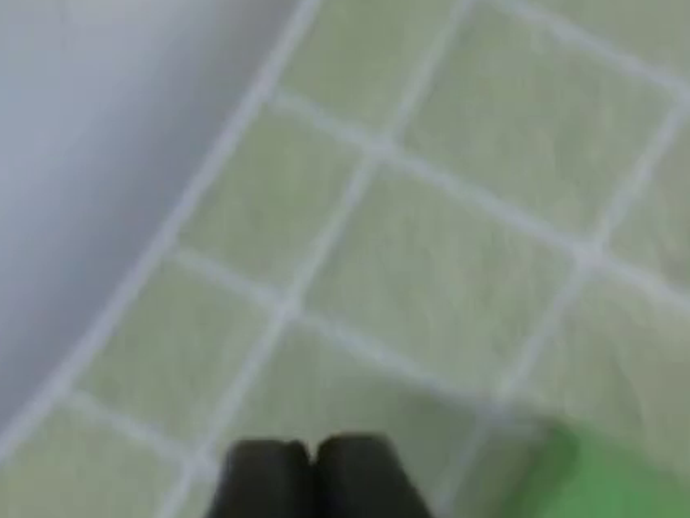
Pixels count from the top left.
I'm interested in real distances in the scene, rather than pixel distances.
Q1. Any idea how far pixel (122, 267) is from pixel (62, 8)? A rough figure will do.
A1. 6 cm

Q2. What is the distance between the camera and pixel (62, 8)? A rough figure will do.
A2. 30 cm

Q3. What's the camera depth reading for pixel (262, 2)? A rough figure will do.
A3. 29 cm

Q4. Report the point-to-point distance between pixel (64, 278) and pixel (263, 73). A rough figure will do.
A4. 6 cm

